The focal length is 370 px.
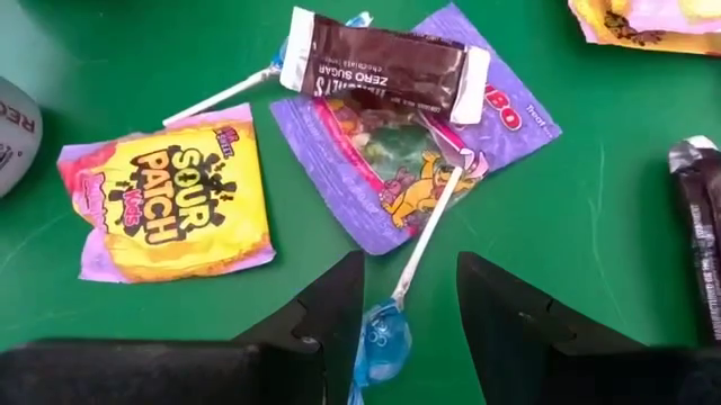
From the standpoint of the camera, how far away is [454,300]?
125 millimetres

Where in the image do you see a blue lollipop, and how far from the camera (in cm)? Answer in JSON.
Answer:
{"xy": [381, 333], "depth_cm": 10.9}

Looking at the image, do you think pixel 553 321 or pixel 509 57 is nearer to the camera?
pixel 553 321

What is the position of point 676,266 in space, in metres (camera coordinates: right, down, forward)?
(0.107, 0.021, 0.124)

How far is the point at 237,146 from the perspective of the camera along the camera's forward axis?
14.6 cm

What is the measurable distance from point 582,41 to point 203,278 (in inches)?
7.28

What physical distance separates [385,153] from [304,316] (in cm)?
8.7

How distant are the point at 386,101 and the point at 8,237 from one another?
0.531 feet

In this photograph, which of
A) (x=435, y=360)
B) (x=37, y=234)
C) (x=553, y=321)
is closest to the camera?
(x=553, y=321)

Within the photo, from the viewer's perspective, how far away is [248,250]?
129 millimetres

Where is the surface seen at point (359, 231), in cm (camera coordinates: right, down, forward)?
(-0.1, 0.9, 12.9)

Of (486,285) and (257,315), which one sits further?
(257,315)

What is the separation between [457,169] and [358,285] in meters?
0.069

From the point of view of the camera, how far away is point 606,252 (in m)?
0.127

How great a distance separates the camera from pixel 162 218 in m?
0.126

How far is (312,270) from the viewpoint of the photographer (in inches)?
5.22

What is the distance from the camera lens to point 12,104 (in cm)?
14.5

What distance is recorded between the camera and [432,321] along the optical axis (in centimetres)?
12.4
